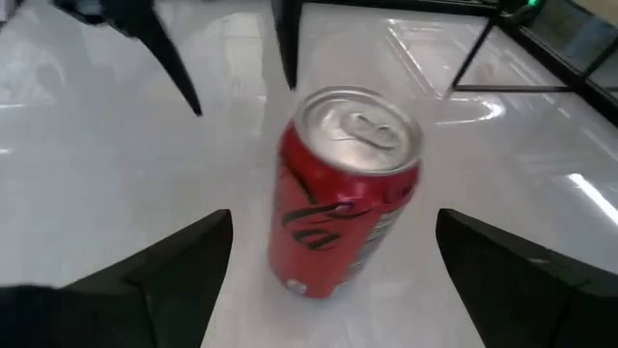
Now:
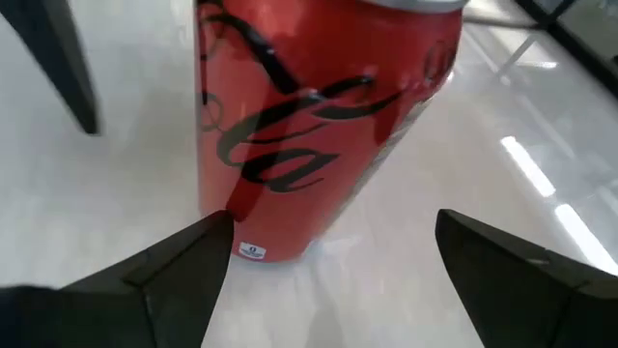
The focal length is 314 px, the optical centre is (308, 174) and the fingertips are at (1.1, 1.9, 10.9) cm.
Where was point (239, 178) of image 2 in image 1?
[291, 238]
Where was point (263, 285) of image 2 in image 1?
[306, 315]
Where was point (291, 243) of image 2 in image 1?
[322, 283]
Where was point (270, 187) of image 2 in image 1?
[307, 246]
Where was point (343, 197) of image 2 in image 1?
[352, 259]
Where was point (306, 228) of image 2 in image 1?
[331, 275]
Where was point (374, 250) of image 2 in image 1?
[394, 296]
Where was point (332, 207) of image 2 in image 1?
[346, 264]
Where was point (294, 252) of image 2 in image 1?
[326, 290]
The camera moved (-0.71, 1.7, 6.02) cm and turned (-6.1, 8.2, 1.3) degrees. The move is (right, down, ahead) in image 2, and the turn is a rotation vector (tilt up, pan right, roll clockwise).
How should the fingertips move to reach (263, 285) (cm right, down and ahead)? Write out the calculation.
Same point in image 1: (306, 315)
Lens distortion: small
With the camera's turn undone = (306, 315) rotated by (6.1, -8.2, -1.3) degrees = (264, 278)
Shift in y = 278 - 285 = -7 px, too small to triangulate
Depth by eye: about 14.3 cm
Right of the camera = (x - centre x) * depth / focal length = (263 - 308) * 14.3 / 314 = -2.0 cm
Down from the camera = (y - centre y) * depth / focal length = (285 - 174) * 14.3 / 314 = 5.1 cm
Offset = (right, down, depth) - fingertips = (-2.0, 5.1, 14.3) - (1.1, 1.9, 10.9) = (-3.1, 3.2, 3.4) cm
If I closed now, would that point be between the fingertips? no
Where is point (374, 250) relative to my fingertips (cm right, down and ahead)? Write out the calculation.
Same point in image 1: (394, 296)
Lens distortion: small
With the camera's turn undone = (394, 296) rotated by (6.1, -8.2, -1.3) degrees = (347, 255)
Shift in x = 347 - 374 = -27 px
Pixels from centre = 347 - 308 = 39 px
Depth = (focal length * move right - pixels from centre * move ahead) / shift = (314 * (-0.71) - 39 * 6.02) / (-27) = (-222.94 - 234.78) / (-27) = -457.72 / (-27) = 17.0 cm
Right of the camera = (x - centre x) * depth / focal length = (374 - 308) * 17.0 / 314 = 3.6 cm
Down from the camera = (y - centre y) * depth / focal length = (250 - 174) * 17.0 / 314 = 4.1 cm
Offset = (right, down, depth) - fingertips = (3.6, 4.1, 17.0) - (1.1, 1.9, 10.9) = (2.5, 2.2, 6.1) cm
If I closed now, would that point be between the fingertips? no
